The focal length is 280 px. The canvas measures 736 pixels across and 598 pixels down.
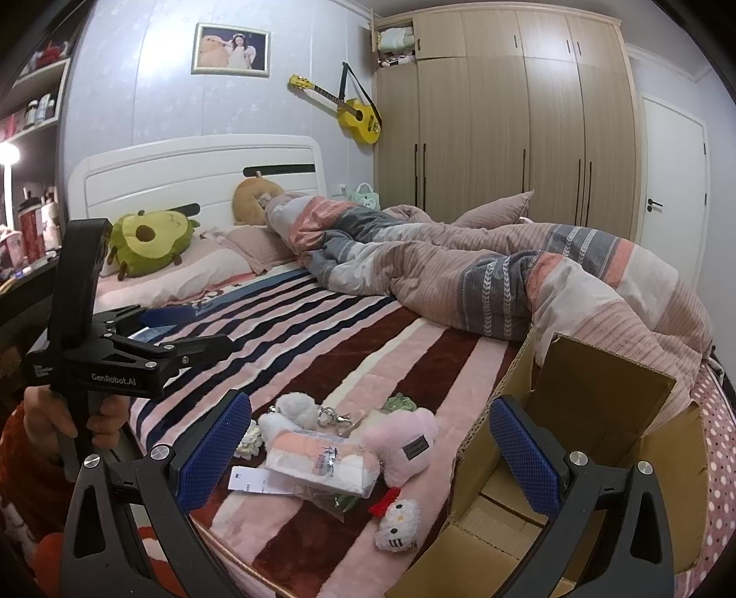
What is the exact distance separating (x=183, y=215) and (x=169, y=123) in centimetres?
55.2

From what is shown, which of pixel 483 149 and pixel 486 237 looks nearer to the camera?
pixel 486 237

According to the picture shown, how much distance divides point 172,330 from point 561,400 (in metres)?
0.773

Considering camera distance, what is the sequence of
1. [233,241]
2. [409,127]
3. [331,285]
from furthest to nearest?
1. [409,127]
2. [233,241]
3. [331,285]

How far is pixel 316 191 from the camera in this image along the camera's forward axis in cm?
166.9

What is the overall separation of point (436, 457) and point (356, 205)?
0.861 meters

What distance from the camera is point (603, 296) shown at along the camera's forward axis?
30.4cm

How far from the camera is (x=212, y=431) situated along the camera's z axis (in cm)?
8.1

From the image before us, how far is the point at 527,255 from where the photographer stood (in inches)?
18.00

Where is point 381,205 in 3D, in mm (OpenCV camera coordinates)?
(131, -966, 2397)

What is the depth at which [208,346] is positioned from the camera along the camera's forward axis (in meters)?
0.166

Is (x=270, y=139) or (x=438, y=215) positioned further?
(x=438, y=215)

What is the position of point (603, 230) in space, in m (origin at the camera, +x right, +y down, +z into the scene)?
(1.655, -0.584, 1.396)

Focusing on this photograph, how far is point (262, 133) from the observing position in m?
1.256

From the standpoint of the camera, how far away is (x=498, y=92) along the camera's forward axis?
1404 mm

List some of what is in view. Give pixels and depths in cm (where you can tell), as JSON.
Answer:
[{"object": "pink plush", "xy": [405, 444], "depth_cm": 27.1}, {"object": "open cardboard box", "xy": [598, 442]}, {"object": "avocado plush", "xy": [147, 242], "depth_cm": 74.9}]

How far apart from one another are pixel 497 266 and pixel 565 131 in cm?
178.3

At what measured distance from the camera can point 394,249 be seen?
75.6 centimetres
